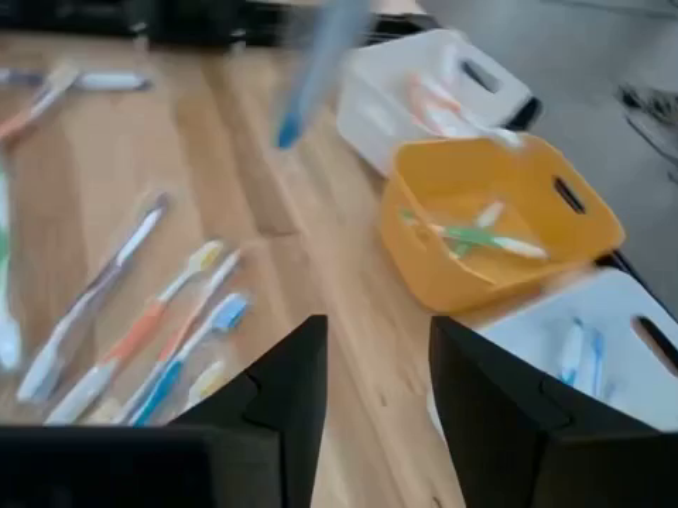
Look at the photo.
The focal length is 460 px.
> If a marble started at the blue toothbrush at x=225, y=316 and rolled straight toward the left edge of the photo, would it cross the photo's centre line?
no
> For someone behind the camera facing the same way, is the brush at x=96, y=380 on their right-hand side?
no
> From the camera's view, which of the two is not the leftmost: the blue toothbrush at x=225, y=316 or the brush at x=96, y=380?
the blue toothbrush
